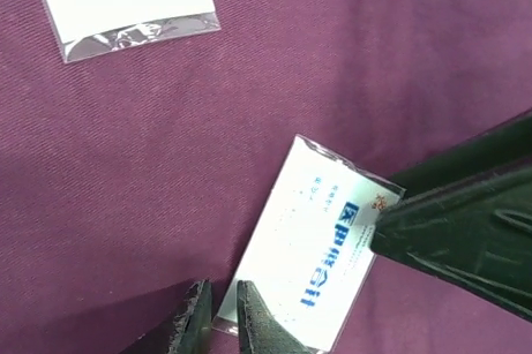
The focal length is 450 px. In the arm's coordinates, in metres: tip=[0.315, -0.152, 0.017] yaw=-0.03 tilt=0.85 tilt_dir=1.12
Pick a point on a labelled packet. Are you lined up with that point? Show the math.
Labelled packet: pixel (307, 257)
Going straight down, the gripper lands at: (221, 284)
Error right in the picture: about 0.032 m
Error up in the picture: about 0.007 m
Picture right, in the arm's axes = (cos(yaw), sin(yaw)) = (cos(-0.03), sin(-0.03)) = (1.000, -0.030)
Picture up, in the arm's axes = (-sin(yaw), cos(yaw)) = (0.030, 1.000)
Move = error right * picture right + error up * picture up = 0.032 * (1.000, -0.030) + 0.007 * (0.030, 1.000) = (0.032, 0.006) m
Target = tip + move = (0.315, -0.152) + (0.032, 0.006) = (0.347, -0.146) m
Distance to move = sqrt(0.032^2 + 0.006^2) = 0.033 m
Lined up (within 0.02 m)? 0.033 >= 0.02, so no
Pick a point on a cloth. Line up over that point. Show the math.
Cloth: pixel (53, 197)
Going straight down, the gripper lands at: (221, 284)
Error right in the picture: about -0.052 m
Error up in the picture: about 0.029 m
Picture right, in the arm's axes = (cos(yaw), sin(yaw)) = (cos(-0.03), sin(-0.03)) = (1.000, -0.030)
Picture up, in the arm's axes = (-sin(yaw), cos(yaw)) = (0.030, 1.000)
Move = error right * picture right + error up * picture up = -0.052 * (1.000, -0.030) + 0.029 * (0.030, 1.000) = (-0.051, 0.031) m
Target = tip + move = (0.315, -0.152) + (-0.051, 0.031) = (0.264, -0.121) m
Distance to move = sqrt((-0.051)^2 + 0.031^2) = 0.060 m
Lined up before the move (within 0.02 m)? 0.060 >= 0.02, so no
